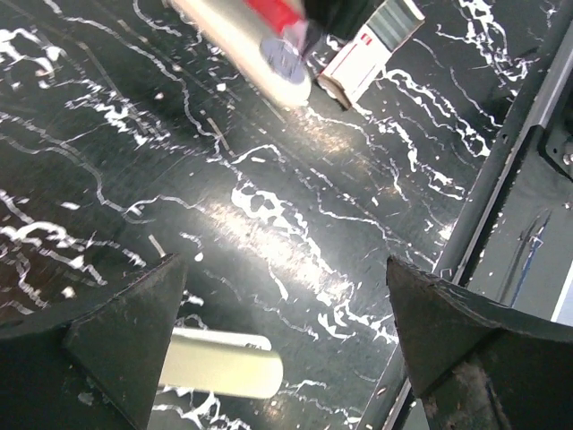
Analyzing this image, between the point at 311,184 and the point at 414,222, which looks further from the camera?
the point at 414,222

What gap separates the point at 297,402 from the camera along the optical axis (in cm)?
28.7

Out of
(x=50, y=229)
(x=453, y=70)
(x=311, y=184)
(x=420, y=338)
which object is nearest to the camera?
(x=420, y=338)

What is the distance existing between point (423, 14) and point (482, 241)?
24.1 centimetres

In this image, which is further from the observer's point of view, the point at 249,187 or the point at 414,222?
the point at 414,222

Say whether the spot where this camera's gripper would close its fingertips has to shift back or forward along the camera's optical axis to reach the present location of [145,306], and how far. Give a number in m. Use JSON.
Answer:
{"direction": "back", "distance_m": 0.039}

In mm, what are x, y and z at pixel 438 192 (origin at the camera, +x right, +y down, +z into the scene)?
(150, -26, 346)

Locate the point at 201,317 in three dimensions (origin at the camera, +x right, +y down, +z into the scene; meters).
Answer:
(-0.066, 0.076, 0.266)

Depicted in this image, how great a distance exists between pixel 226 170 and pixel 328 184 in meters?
0.090

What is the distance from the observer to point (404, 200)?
13.09 inches

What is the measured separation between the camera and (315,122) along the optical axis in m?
0.306

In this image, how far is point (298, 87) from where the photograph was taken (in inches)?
7.35

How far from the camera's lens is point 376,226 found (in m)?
0.321

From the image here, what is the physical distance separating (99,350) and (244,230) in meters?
0.198

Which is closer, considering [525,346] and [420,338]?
[525,346]

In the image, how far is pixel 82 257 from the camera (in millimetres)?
242

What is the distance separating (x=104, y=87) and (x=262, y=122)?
12.0 cm

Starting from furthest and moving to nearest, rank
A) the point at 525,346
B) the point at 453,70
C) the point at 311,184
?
the point at 453,70 > the point at 311,184 > the point at 525,346

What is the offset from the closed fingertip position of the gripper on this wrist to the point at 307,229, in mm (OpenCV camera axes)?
(19, -10, 149)

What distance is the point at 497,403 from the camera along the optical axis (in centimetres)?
7.1

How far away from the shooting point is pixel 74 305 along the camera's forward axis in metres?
0.089

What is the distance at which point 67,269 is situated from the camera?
0.238 metres

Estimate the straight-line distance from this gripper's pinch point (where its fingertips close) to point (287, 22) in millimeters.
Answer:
118

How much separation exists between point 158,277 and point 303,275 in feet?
0.606

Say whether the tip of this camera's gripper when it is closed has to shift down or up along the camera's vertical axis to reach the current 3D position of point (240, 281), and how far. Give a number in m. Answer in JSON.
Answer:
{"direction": "down", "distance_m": 0.031}

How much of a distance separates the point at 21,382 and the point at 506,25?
505 mm

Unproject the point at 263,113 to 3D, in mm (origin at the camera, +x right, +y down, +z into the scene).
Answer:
(-20, -87, 291)
